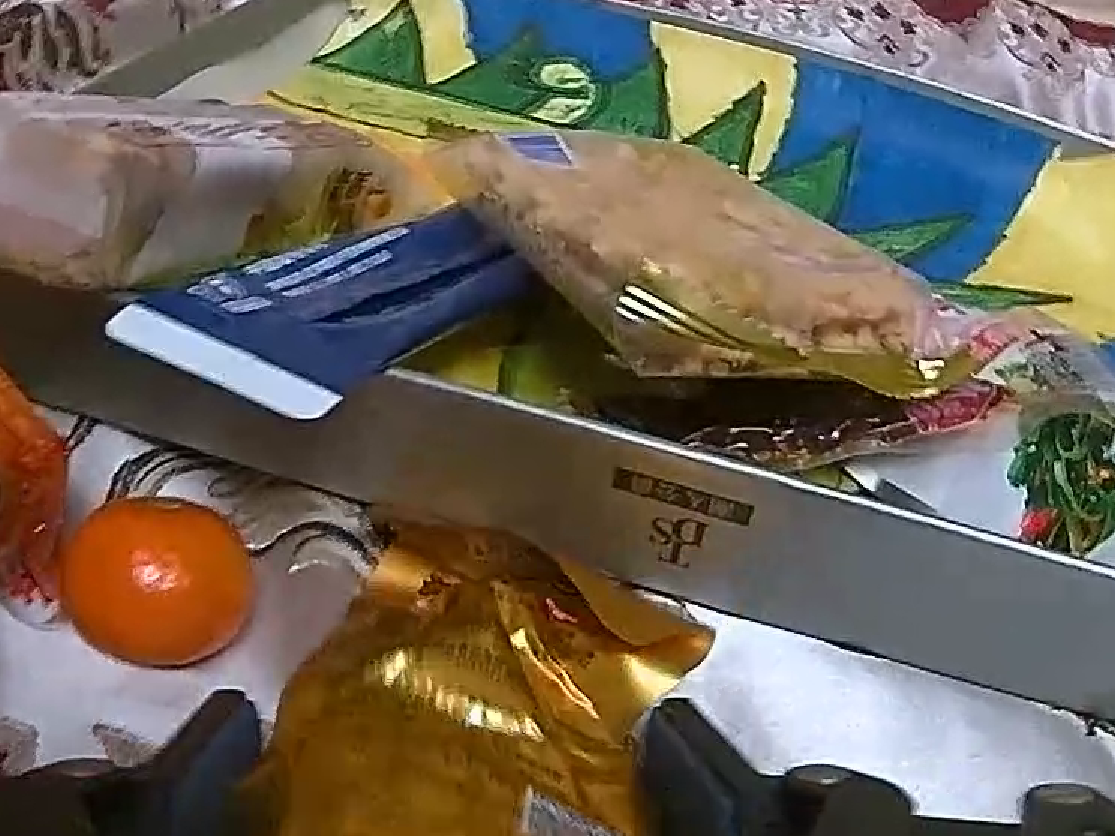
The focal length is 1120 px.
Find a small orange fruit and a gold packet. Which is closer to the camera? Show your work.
Small orange fruit: at (153, 577), depth ~ 18.0 cm
Gold packet: at (453, 733), depth ~ 14.0 cm
Compare the depths: 14.0 < 18.0
Closer to the camera: gold packet
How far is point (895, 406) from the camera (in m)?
0.216
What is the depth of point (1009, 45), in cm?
38.5
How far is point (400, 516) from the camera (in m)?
0.205
